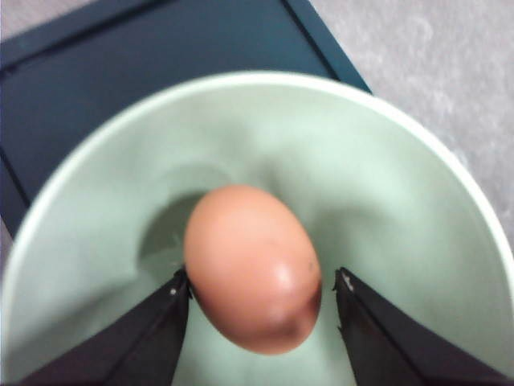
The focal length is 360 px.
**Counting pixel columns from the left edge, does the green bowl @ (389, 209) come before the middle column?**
no

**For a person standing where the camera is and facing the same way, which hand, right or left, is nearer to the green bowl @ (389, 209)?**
right

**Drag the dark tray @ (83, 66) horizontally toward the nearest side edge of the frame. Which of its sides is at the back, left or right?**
right

